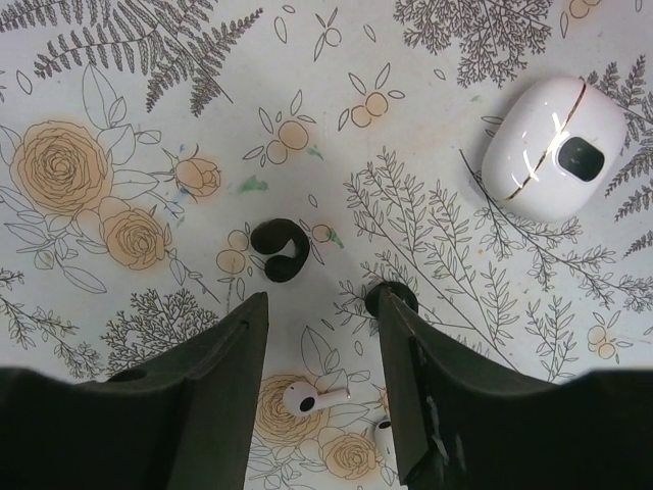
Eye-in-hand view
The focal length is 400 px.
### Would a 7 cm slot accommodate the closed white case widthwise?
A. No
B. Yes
B. Yes

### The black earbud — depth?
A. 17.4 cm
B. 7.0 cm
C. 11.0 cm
A. 17.4 cm

